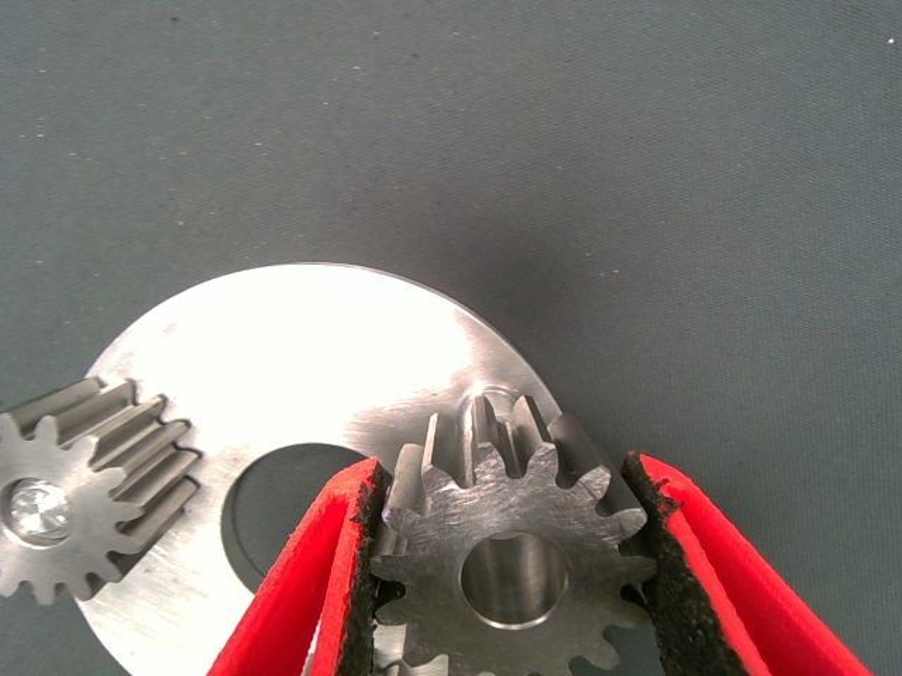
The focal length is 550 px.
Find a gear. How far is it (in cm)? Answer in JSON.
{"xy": [95, 485], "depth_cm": 10.8}
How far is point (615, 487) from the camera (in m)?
0.081
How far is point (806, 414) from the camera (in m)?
0.141
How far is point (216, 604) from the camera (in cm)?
14.7
